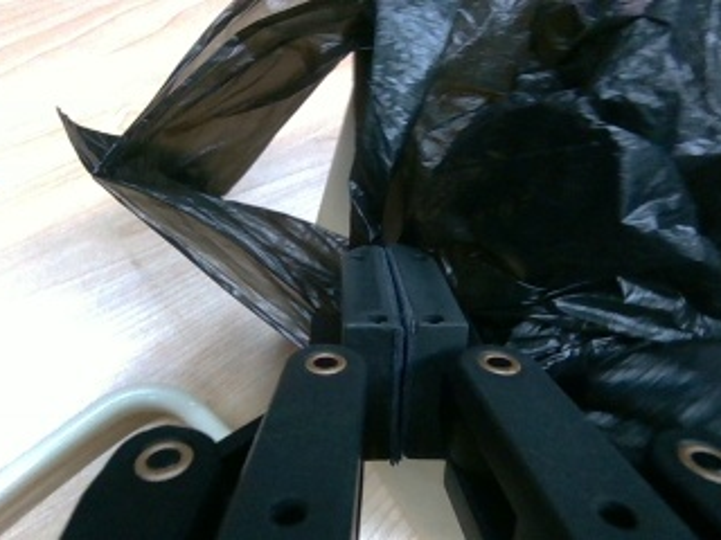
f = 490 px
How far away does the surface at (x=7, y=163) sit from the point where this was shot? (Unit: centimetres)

22.1 cm

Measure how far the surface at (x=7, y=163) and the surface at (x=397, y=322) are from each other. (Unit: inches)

9.0 in

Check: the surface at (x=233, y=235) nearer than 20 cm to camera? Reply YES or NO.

YES

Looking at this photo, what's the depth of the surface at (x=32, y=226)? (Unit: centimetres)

21.1 cm

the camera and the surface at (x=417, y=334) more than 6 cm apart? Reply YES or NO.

YES

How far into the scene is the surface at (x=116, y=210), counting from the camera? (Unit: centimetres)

22.5 cm

